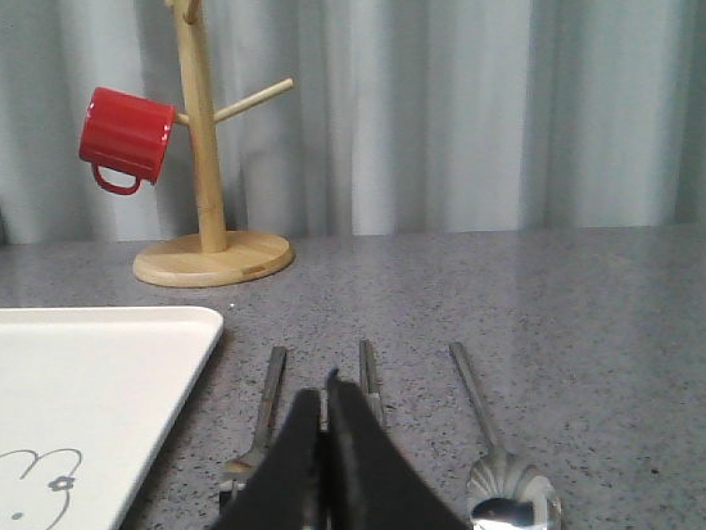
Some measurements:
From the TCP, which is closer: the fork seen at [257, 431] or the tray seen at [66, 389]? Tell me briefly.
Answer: The closer one is the fork.
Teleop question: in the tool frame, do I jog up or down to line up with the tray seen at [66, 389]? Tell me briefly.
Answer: It's down.
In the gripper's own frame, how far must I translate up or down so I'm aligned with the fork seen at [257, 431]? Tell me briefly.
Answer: You'd move 12.4 cm down.
